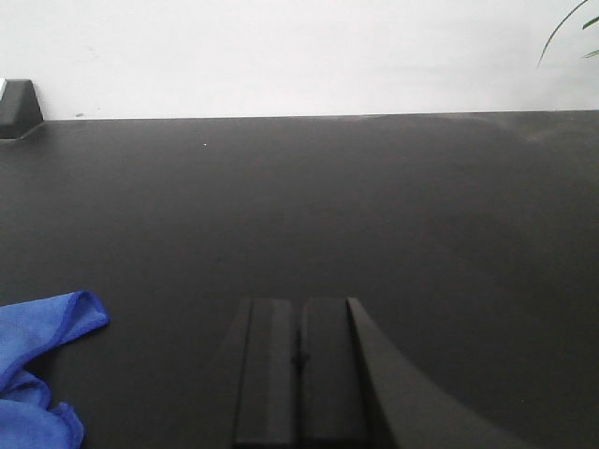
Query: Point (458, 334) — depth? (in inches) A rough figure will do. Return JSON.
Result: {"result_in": 14}
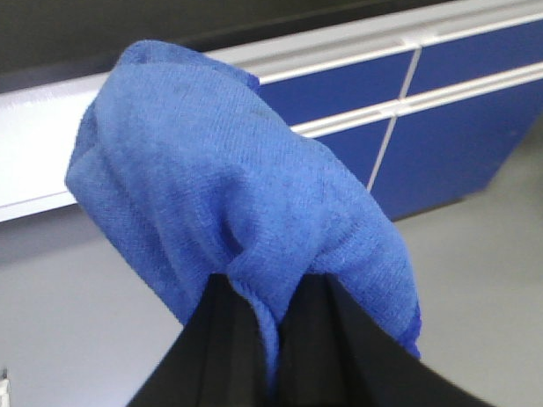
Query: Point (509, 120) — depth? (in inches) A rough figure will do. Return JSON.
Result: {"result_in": 38}
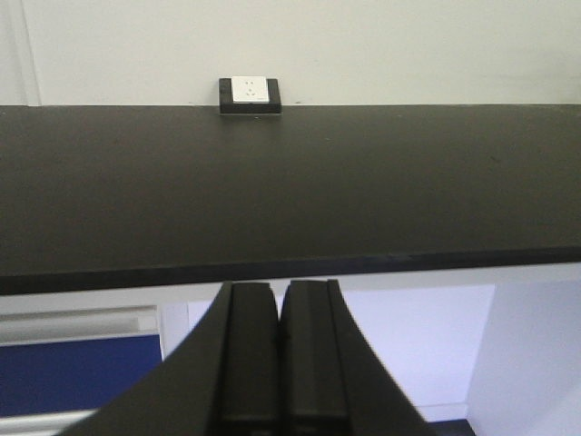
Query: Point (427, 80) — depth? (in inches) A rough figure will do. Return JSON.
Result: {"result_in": 47}
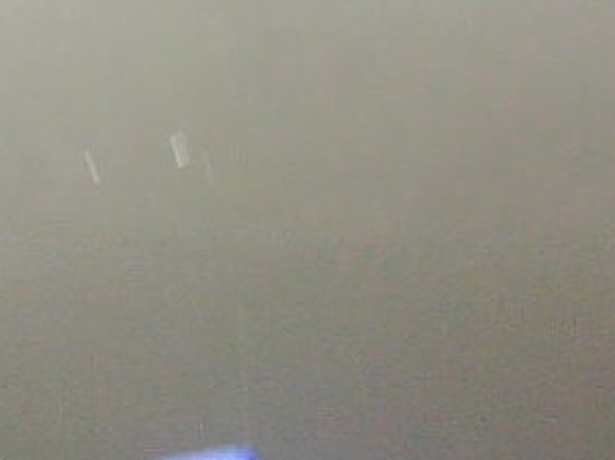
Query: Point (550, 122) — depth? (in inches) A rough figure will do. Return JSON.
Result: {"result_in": 21}
